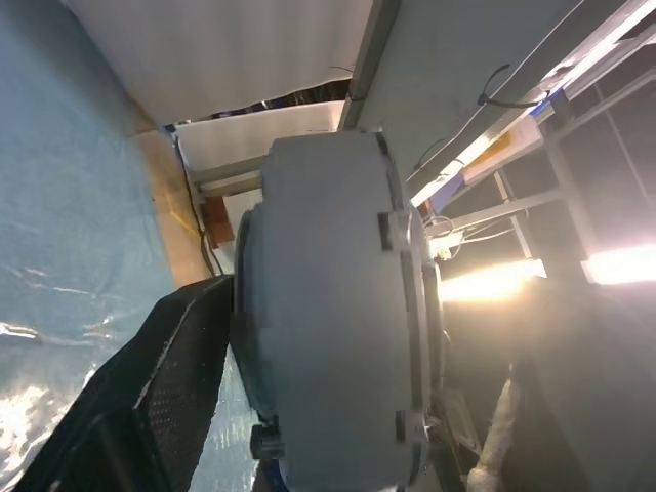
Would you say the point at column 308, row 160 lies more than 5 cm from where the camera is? yes
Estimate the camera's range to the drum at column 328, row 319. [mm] Its depth is about 74 mm.
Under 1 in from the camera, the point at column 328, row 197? no
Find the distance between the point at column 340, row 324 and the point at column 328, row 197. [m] My estimate is 0.026 m.
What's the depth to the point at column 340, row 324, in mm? About 74 mm from the camera.
